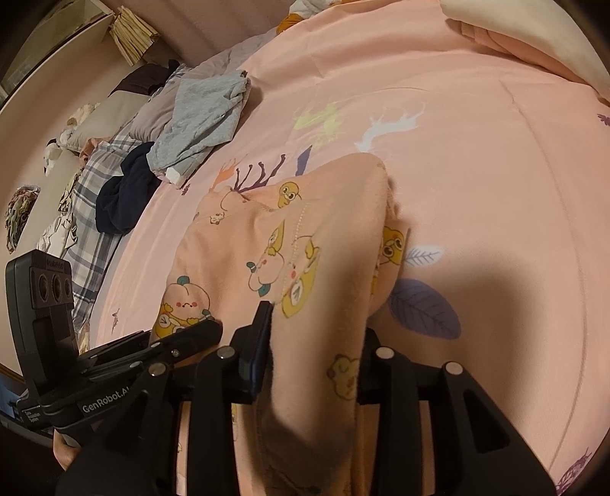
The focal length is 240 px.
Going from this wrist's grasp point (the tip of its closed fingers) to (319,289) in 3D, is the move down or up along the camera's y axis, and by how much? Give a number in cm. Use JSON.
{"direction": "up", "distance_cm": 2.2}

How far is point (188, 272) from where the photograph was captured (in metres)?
0.15

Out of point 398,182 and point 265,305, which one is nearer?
point 265,305

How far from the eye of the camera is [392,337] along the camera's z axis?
10.3 cm

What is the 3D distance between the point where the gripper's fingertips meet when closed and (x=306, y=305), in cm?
4.7

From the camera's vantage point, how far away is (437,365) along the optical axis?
0.09 metres

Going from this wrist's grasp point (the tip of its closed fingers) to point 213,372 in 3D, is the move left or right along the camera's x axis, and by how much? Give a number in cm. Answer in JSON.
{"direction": "left", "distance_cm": 3.2}

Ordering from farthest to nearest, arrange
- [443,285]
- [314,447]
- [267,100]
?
[267,100] → [443,285] → [314,447]

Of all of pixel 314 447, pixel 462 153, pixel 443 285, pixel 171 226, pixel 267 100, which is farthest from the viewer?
pixel 267 100

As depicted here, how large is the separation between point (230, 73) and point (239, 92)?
8.1 cm

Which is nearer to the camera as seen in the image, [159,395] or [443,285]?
[159,395]

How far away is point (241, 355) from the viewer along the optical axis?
77 millimetres

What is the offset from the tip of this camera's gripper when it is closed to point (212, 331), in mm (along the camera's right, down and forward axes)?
(-64, 17, 11)

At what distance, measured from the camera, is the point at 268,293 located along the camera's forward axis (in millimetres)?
128

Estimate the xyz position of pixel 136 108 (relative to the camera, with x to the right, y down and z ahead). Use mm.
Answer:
(-805, -667, 728)

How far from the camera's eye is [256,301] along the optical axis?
13.3cm

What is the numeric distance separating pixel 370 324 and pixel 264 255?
74mm

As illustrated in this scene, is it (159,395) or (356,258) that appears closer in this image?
(159,395)

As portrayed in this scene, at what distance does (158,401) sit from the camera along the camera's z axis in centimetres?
4.9

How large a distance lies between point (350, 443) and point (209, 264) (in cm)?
13.5

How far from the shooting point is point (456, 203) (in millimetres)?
114

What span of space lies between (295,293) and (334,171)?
79 millimetres

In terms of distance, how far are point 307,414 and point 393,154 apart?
169 millimetres

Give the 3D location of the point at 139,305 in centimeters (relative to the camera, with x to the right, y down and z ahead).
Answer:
(-24.5, 8.1, 27.1)

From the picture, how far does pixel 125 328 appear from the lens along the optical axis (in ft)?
0.90

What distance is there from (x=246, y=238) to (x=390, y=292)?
0.317ft

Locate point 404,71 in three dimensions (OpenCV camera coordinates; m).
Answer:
(0.117, -0.216, 0.202)
